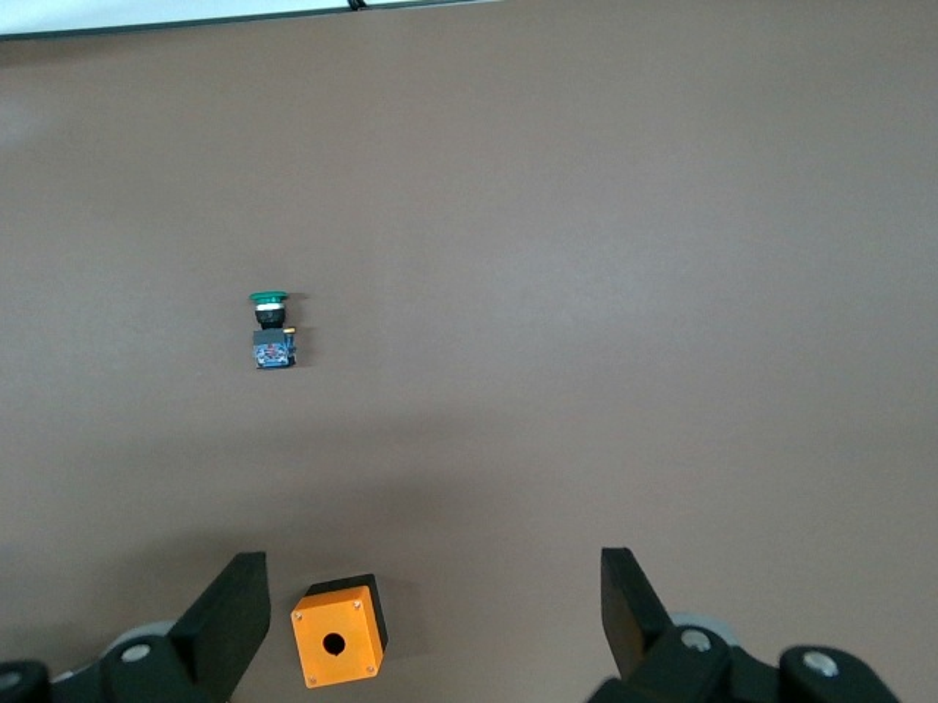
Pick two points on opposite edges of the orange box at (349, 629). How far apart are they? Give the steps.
True size ≈ 8.8 cm
Opposite edges: (297, 640), (384, 622)
Apparent size = sqrt((384 - 297)^2 + (640 - 622)^2) = 89 px
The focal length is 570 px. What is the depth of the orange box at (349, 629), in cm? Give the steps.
Distance from the camera = focal length * true size / apparent size = 570 * 8.8 / 89 = 56.4 cm
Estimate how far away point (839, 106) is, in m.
0.581
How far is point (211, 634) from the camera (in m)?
0.118
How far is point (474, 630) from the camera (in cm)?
61.2
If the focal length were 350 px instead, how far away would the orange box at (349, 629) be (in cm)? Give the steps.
Distance from the camera = focal length * true size / apparent size = 350 * 8.8 / 89 = 34.6 cm
